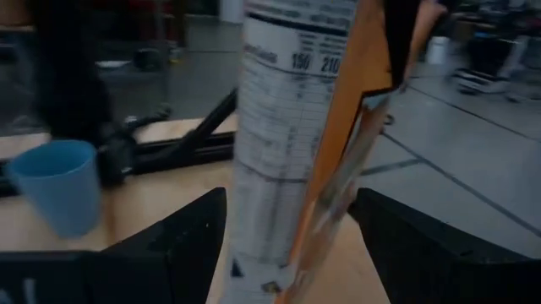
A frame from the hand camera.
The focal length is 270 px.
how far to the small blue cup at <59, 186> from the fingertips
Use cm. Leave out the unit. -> 30
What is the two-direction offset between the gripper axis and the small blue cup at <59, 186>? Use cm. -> left 24 and down 8
